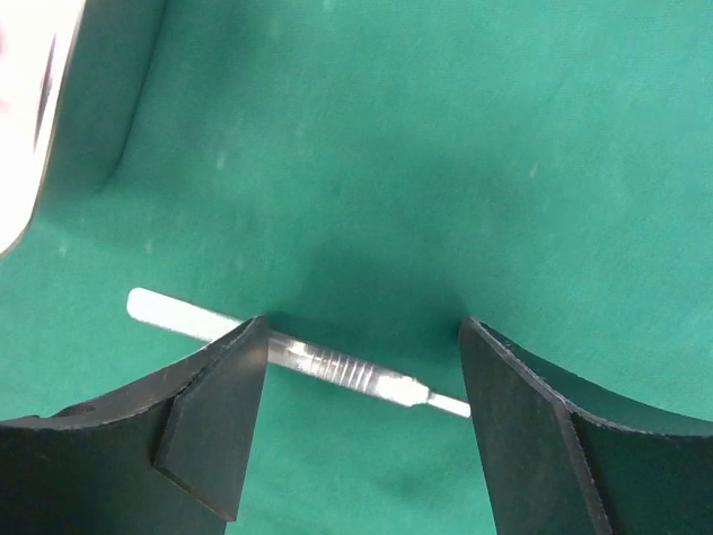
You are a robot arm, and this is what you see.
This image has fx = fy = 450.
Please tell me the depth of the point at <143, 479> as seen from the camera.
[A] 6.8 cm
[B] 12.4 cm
A
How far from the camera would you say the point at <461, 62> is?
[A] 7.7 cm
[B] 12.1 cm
B
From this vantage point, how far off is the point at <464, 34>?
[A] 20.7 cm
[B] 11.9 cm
B
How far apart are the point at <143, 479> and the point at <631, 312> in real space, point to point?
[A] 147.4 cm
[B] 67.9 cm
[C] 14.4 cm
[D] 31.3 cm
C
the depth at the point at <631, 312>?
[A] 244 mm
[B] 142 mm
B
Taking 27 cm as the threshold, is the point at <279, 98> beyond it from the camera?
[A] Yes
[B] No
B
